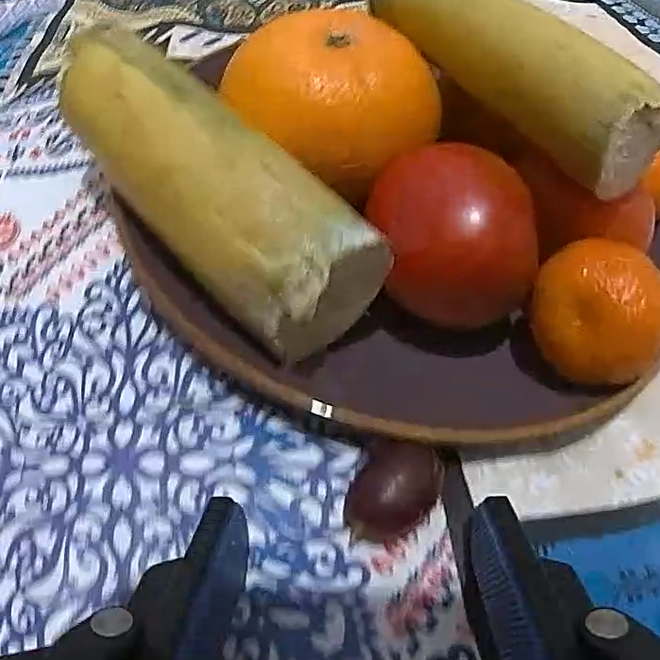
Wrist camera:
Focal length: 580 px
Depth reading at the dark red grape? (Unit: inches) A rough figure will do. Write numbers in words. Five inches.
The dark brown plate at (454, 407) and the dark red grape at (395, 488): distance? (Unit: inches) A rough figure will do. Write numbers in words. One inch.
